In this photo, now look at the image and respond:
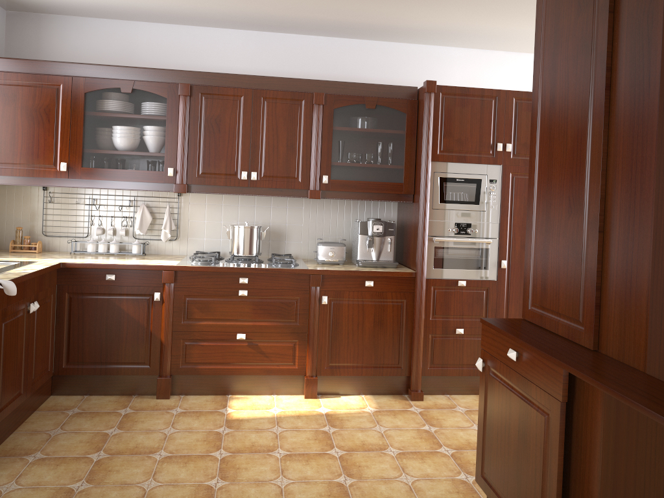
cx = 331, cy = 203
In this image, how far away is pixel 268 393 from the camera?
11.9ft

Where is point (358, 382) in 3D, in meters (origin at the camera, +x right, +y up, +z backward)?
(0.17, -1.16, -3.69)

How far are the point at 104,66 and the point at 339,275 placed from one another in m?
1.97

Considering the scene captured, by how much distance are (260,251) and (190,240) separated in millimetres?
588

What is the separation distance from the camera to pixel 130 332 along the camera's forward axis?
11.4ft

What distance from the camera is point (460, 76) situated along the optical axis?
171 inches

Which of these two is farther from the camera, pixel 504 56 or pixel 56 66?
pixel 504 56

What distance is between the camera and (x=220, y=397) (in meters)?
3.54

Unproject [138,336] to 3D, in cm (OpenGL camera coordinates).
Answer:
(-118, -81, -349)

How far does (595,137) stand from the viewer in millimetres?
1894

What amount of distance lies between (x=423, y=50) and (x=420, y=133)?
2.89 ft

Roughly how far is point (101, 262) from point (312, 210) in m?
1.48

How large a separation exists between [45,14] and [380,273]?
9.48ft

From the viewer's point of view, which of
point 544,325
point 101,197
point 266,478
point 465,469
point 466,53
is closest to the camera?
point 544,325

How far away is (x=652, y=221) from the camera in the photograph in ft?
5.38

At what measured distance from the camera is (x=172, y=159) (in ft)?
11.9

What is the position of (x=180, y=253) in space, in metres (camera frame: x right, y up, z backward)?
(-1.08, -0.36, -4.08)

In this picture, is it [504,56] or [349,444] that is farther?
[504,56]

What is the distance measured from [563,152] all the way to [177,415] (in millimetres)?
2470

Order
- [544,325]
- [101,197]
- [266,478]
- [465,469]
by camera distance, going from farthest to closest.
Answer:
[101,197]
[465,469]
[266,478]
[544,325]

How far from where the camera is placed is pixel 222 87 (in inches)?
144

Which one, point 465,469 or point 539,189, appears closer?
point 539,189

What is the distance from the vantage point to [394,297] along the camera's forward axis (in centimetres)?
369
